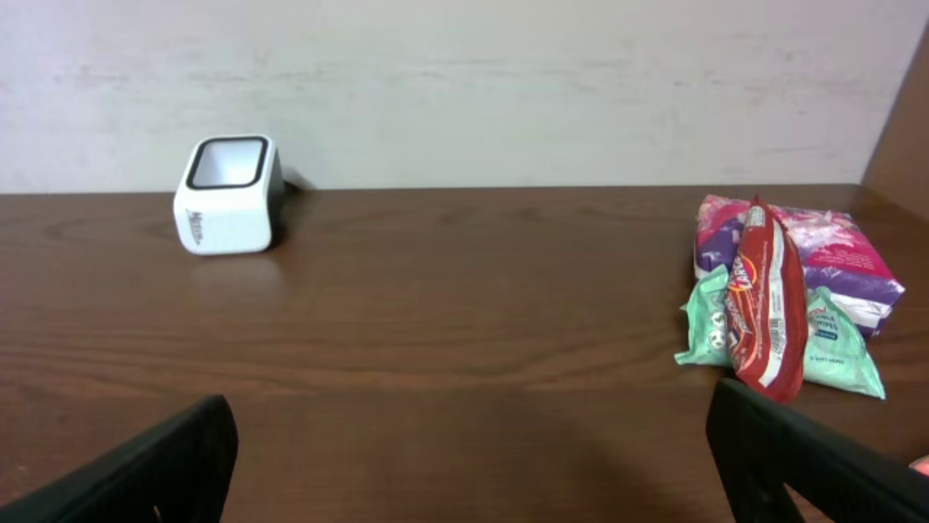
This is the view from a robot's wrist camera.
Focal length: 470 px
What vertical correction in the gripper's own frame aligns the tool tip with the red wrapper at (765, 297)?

The TCP, moving up or down in the end effector's frame to center on the red wrapper at (765, 297), needs to go 7.8 cm down.

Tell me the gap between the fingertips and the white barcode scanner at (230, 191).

Approximately 42.4 cm.

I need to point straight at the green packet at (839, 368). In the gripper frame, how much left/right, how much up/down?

The in-plane displacement from the gripper axis to the green packet at (839, 368) amounts to 24.7 cm to the right and 12.0 cm down.

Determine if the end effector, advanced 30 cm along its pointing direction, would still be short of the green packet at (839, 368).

no

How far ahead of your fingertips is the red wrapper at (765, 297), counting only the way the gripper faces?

Estimated 19.7 cm.

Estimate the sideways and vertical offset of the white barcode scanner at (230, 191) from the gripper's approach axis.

It's 22.1 cm to the left and 5.4 cm down in the gripper's frame.

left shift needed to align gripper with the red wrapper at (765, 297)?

no

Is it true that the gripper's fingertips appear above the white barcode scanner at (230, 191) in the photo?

No.

